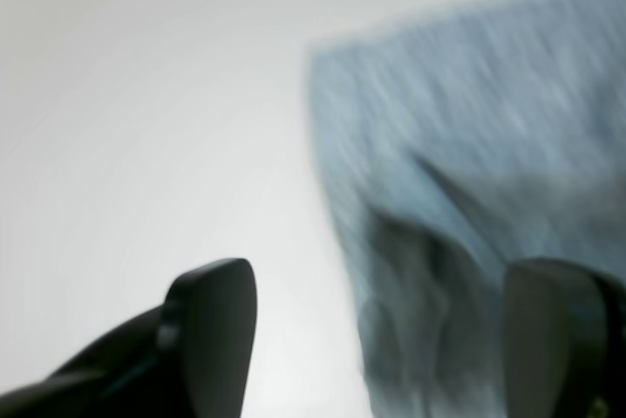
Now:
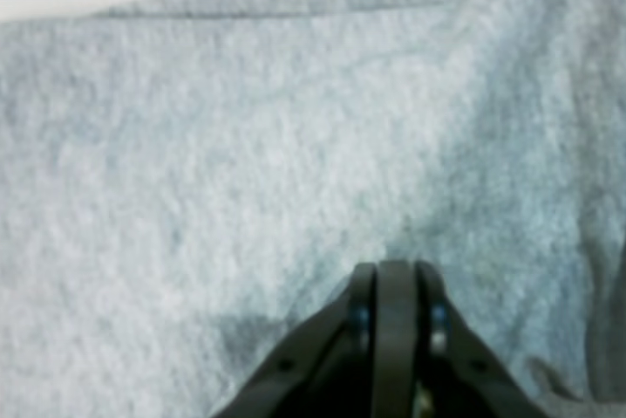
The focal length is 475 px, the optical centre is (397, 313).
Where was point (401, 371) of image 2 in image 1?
moved
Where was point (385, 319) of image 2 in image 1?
moved
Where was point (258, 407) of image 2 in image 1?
on the gripper
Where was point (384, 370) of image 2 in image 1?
moved
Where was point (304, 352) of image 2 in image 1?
on the gripper
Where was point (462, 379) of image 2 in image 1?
on the gripper
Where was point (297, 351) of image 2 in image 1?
on the gripper
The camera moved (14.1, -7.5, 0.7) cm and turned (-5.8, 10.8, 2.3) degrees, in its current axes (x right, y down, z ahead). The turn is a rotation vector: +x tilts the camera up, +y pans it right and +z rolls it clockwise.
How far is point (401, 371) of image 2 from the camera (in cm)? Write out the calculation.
In image 1: it moved, so can't triangulate
Depth by eye ≈ 9.5 cm
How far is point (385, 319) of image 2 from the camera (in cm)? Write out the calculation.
In image 1: it moved, so can't triangulate
Depth by eye ≈ 9.6 cm
